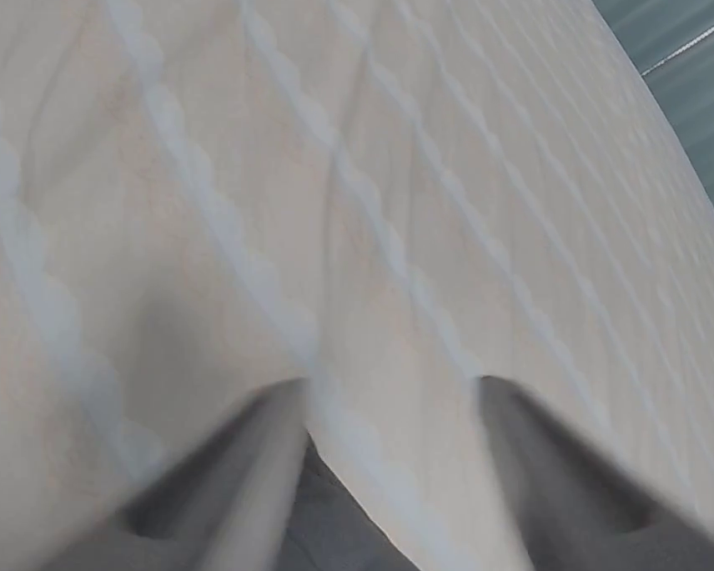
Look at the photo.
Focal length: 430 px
Query: Determine whether pixel (188, 219) or pixel (455, 385) is closer to the camera. Reply in plain English.
Result: For pixel (188, 219) versus pixel (455, 385), closer to the camera is pixel (188, 219).
Query: Estimate the camera's range to pixel (432, 212). Reply in plain English.
Result: The estimated depth of pixel (432, 212) from the camera is 249 millimetres.
Query: Between pixel (646, 65) and pixel (495, 333), which is further from where the shot was taken? Reply in plain English.
Result: Comparing pixel (646, 65) and pixel (495, 333), the more distant object is pixel (646, 65).
Query: In terms of distance to the camera, which is greater: pixel (219, 175) or pixel (604, 283)? Reply in plain English.
Result: Comparing pixel (219, 175) with pixel (604, 283), the object at greater depth is pixel (604, 283).
Query: Judging from the image, how far is pixel (604, 283) from pixel (219, 175)? Reply in plain English.
Result: The distance of pixel (604, 283) from pixel (219, 175) is about 330 millimetres.
